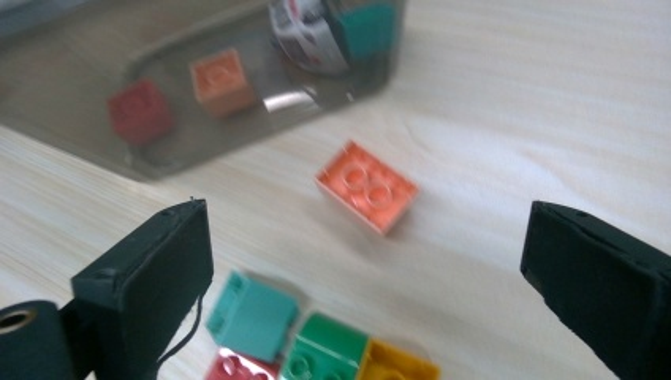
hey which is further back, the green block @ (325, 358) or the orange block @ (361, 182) orange block
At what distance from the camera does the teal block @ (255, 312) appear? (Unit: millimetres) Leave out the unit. 162
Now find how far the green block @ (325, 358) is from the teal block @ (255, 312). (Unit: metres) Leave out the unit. 0.038
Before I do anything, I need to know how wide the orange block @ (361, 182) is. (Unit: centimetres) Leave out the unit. 3.0
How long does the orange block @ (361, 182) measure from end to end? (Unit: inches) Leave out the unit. 1.9
